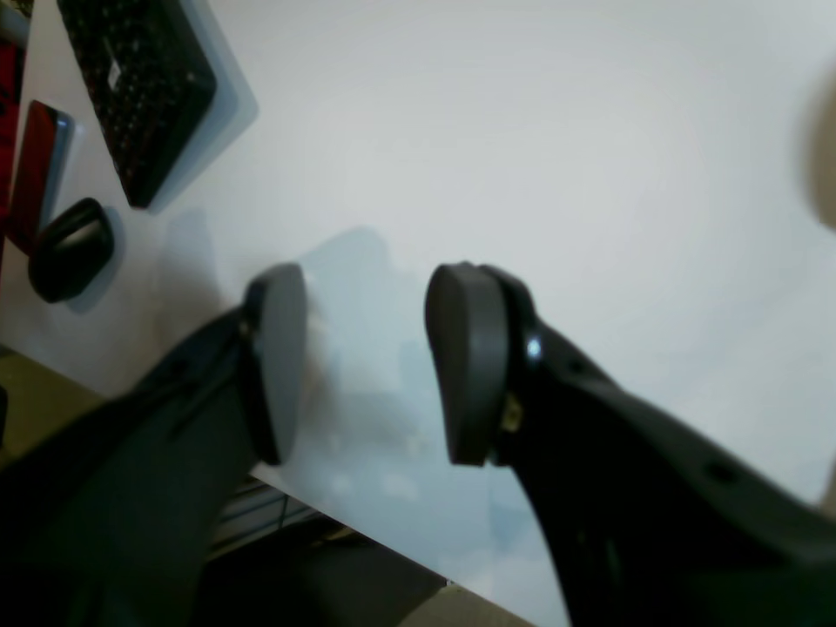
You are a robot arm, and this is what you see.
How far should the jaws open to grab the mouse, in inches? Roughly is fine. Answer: 2in.
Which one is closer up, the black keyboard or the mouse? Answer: The black keyboard.
